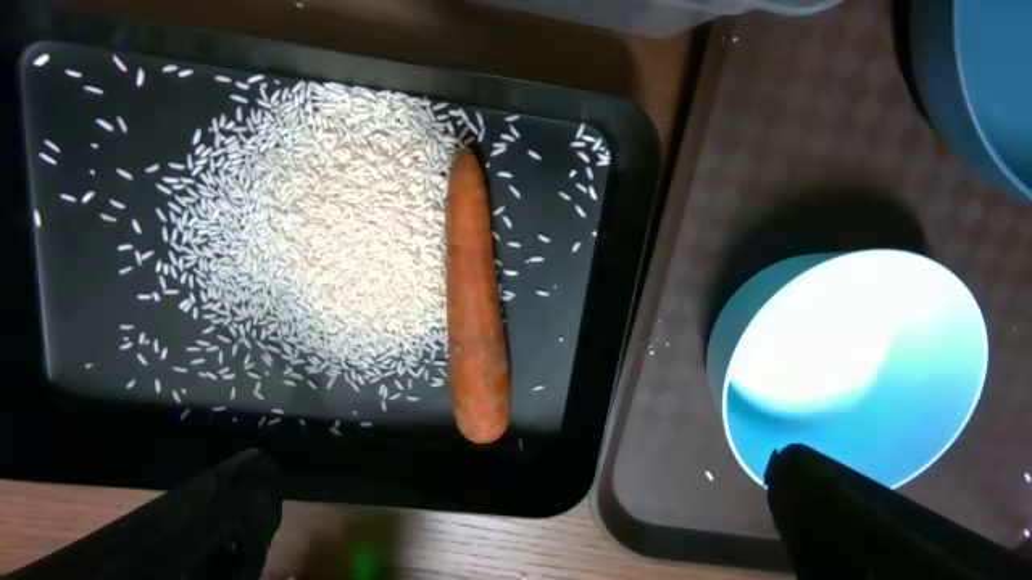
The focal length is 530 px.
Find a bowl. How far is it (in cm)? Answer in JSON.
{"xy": [853, 371], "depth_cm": 27.0}
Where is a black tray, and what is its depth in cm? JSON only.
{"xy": [621, 323], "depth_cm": 23.5}
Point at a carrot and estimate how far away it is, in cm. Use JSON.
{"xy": [476, 298], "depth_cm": 22.6}
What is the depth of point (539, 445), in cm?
27.3
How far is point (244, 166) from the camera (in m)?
0.22
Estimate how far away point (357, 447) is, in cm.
26.0
